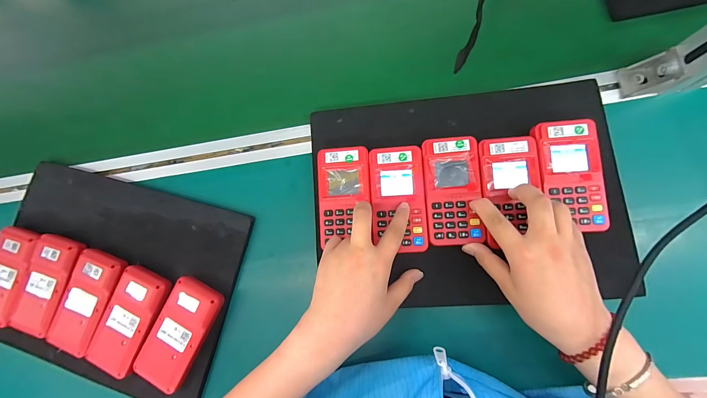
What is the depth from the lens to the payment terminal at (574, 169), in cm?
33.7
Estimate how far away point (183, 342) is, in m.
0.36
